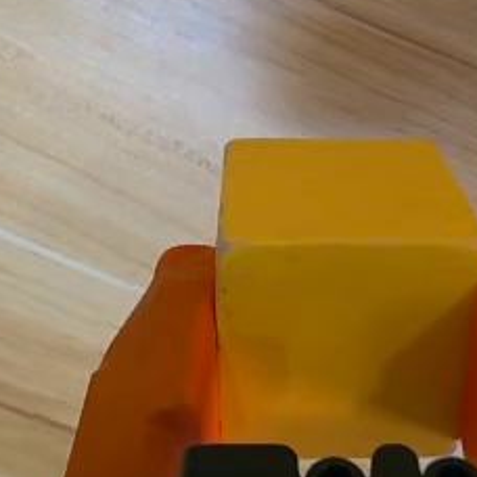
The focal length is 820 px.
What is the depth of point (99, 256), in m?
0.231
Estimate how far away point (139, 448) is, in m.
0.096
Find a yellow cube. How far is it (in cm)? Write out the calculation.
Location: (354, 250)
Edges: (218, 298), (475, 298)
Span in pixels = 475 − 218 = 257 px
Physical span ≈ 3.8 cm
Depth = focal length × physical span ÷ span in pixels = 820 × 3.8 ÷ 257 = 12.1 cm
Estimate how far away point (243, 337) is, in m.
0.124
